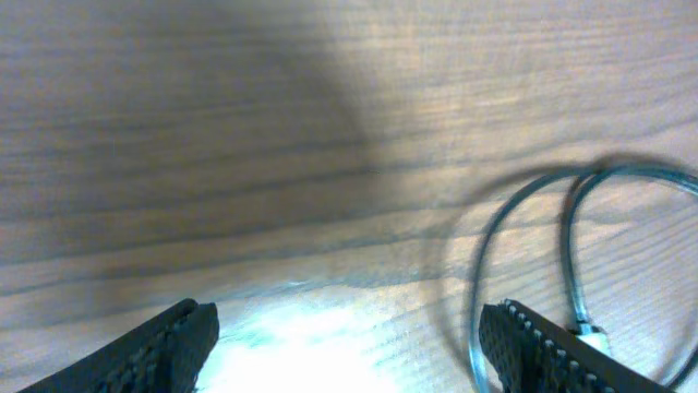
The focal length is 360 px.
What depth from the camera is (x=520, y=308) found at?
0.089 meters

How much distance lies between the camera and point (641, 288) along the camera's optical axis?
7.81 inches

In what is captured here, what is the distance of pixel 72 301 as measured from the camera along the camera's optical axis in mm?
112

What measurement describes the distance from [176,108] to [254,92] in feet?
0.092

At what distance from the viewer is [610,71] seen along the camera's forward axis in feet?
0.644

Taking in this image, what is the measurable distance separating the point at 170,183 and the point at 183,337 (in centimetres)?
5.7

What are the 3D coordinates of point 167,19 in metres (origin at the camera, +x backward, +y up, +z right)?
(-0.124, 0.063, -0.065)

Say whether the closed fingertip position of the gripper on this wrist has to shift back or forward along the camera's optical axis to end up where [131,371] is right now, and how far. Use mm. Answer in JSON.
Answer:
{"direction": "back", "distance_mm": 27}

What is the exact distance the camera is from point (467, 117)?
164 mm

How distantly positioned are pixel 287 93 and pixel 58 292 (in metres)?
0.101

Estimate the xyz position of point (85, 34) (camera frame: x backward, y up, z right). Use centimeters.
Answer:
(-11.6, 5.4, -8.8)

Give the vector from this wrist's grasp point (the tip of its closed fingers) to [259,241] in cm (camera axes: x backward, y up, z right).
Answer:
(-3.7, 1.7, -3.4)

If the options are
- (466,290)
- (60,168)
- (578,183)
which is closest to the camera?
(60,168)

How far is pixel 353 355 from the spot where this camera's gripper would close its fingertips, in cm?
5.5

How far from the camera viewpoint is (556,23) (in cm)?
18.4

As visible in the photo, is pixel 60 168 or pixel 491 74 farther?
pixel 491 74

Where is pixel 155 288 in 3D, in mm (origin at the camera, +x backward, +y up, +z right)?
(-120, -31, -67)

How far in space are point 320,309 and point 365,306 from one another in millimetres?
19

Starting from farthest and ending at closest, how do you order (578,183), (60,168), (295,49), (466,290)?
(578,183) → (466,290) → (295,49) → (60,168)

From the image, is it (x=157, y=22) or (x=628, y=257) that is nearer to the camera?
(x=157, y=22)

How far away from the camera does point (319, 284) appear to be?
13.9 cm

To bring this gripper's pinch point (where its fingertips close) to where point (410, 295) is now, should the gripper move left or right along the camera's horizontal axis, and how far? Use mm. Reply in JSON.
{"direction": "right", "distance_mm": 26}

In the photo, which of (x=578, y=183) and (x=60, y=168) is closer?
(x=60, y=168)

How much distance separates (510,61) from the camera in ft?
0.569

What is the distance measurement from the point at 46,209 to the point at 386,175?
0.389 feet

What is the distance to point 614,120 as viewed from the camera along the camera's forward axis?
196 mm

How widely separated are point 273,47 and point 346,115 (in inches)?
1.50
